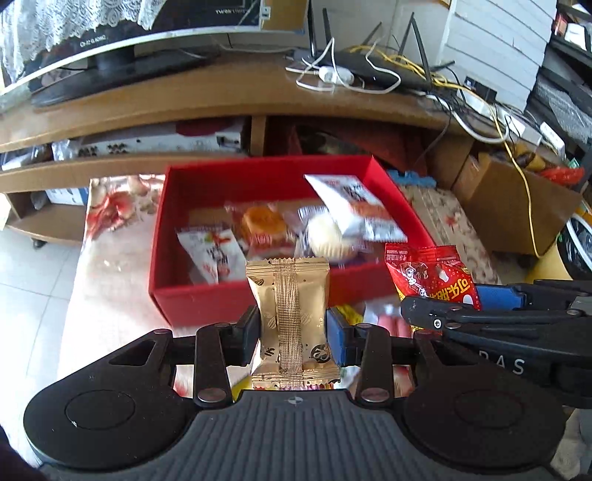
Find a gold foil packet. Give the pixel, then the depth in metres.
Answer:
[291,307], 0.148 metres

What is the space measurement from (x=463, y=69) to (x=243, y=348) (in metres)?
0.864

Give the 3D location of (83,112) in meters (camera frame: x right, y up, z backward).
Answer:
(-0.345, 0.224, -0.309)

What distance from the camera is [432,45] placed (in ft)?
1.752

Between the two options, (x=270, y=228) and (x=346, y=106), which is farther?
(x=346, y=106)

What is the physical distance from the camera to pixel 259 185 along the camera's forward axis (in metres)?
0.358

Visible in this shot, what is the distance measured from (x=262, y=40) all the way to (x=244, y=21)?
9.55 inches

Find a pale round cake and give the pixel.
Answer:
(326, 237)

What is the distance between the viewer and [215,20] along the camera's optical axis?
0.372m

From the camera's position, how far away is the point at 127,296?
26.1 cm

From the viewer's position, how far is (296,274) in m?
0.154

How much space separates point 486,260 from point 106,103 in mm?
656

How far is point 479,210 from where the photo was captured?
46.7 cm

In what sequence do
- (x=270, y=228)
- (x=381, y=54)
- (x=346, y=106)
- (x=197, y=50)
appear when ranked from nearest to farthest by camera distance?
(x=270, y=228) → (x=346, y=106) → (x=381, y=54) → (x=197, y=50)

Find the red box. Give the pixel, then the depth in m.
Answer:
[207,296], 0.216 m

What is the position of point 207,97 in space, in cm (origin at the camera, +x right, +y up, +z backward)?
(-12.1, 20.9, -32.5)

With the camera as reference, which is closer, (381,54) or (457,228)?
(457,228)

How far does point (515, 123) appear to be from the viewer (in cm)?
45.4

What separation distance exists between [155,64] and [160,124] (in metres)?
0.200

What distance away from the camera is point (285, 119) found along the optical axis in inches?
16.79
